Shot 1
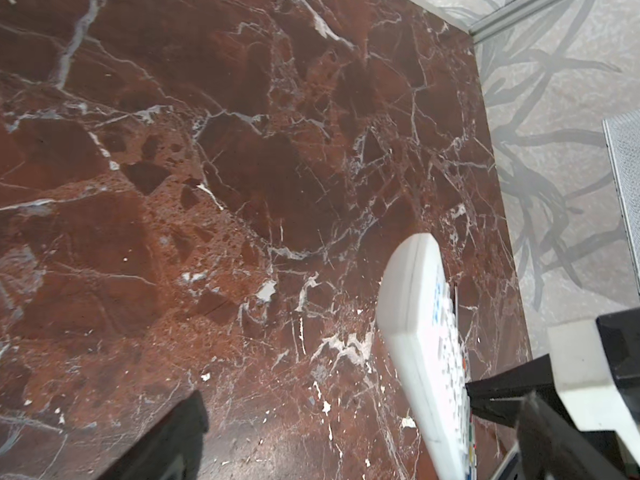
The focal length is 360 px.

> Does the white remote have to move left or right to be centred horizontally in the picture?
Left
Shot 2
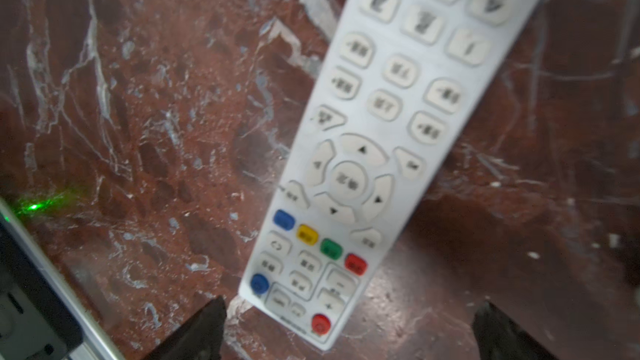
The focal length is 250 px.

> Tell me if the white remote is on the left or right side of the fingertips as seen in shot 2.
Right
